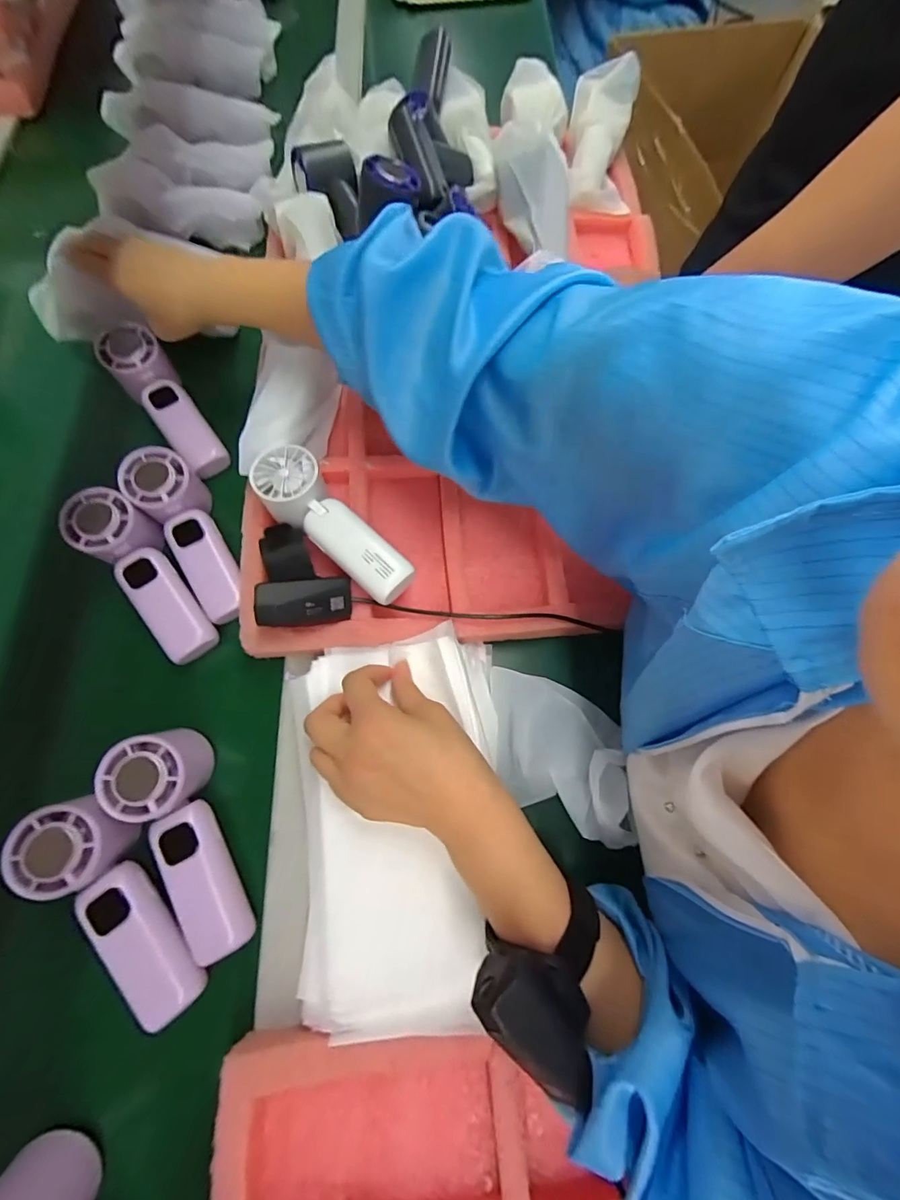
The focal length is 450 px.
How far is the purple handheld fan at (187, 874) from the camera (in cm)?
30.4
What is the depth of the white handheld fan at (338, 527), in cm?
36.4
